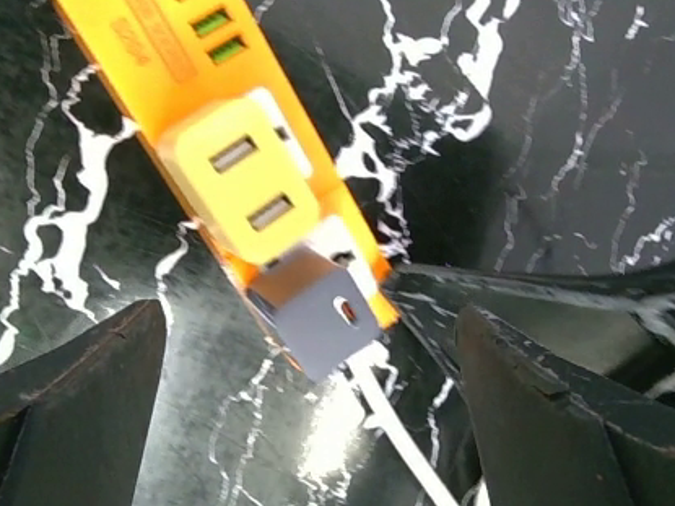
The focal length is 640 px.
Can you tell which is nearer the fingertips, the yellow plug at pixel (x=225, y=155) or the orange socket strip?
yellow plug

